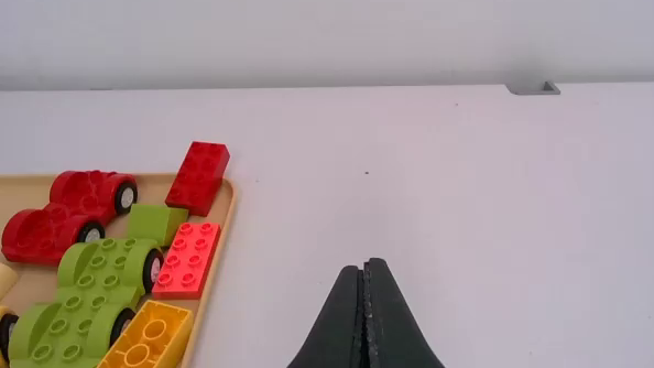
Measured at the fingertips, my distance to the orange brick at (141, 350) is twenty-one centimetres.
